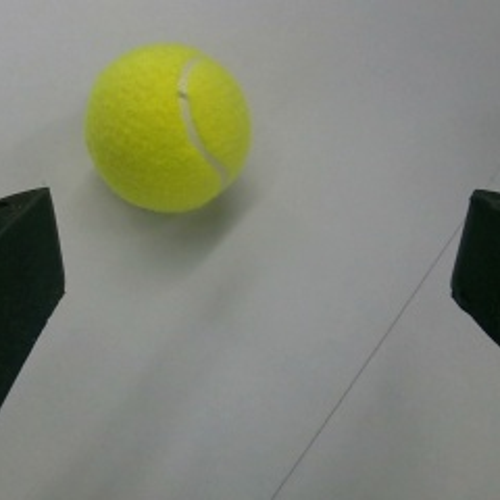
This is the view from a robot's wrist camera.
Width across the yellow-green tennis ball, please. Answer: 6.0 cm
